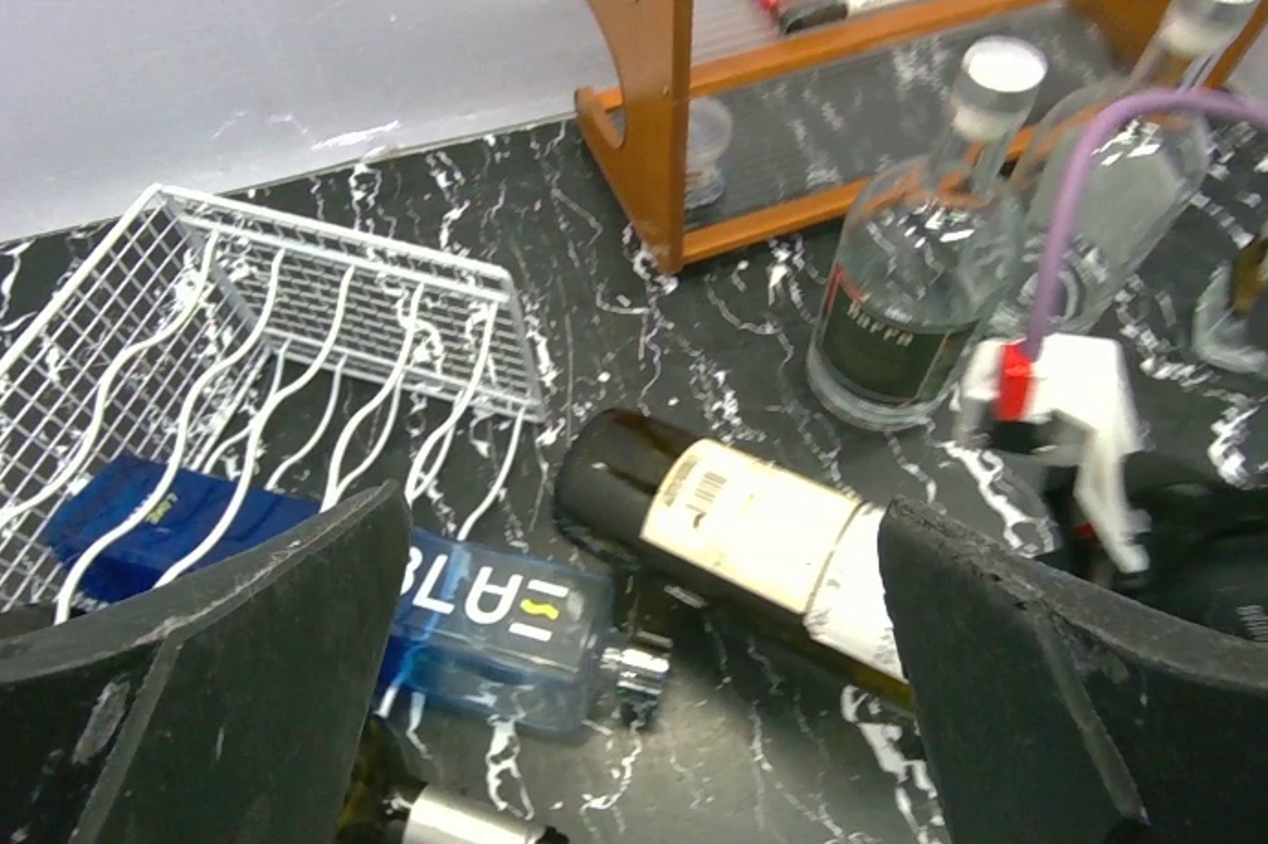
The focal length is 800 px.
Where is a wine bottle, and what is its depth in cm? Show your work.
Pixel: (689, 512)
Edge pixels: (725, 606), (790, 472)
Apparent size = √((790 - 725)² + (606 - 472)²) = 149 px
Actual size ≈ 6.5 cm
Distance = focal length × actual size / apparent size = 800 × 6.5 / 149 = 34.9 cm
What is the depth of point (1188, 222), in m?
0.59
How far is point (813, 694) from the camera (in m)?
0.42
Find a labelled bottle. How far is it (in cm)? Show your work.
Pixel: (931, 228)
Edge pixels: (862, 195), (1006, 267)
Apparent size = √((1006 - 862)² + (267 - 195)²) = 161 px
Actual size ≈ 8.0 cm
Distance = focal length × actual size / apparent size = 800 × 8.0 / 161 = 39.8 cm
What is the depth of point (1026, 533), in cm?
46.8
